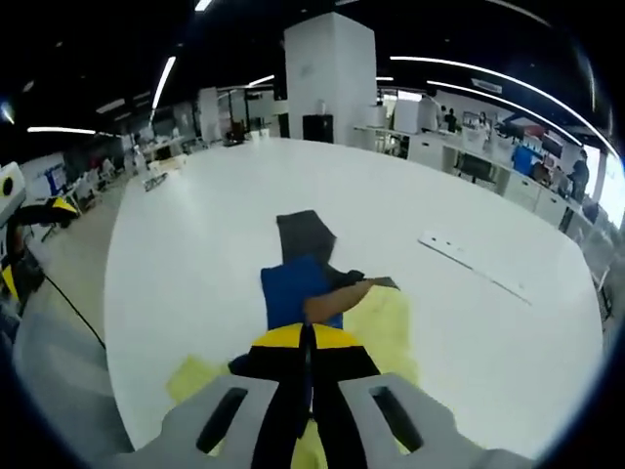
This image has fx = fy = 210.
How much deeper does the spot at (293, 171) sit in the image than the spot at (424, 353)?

about 0.536 m

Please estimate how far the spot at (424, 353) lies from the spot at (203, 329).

about 0.281 m

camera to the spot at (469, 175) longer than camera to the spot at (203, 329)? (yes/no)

yes

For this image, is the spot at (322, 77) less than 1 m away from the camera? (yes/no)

no

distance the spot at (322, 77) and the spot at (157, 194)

about 2.658 m

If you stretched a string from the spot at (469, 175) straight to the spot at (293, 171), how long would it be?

about 2.878 m

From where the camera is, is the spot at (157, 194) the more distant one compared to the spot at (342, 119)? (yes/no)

no

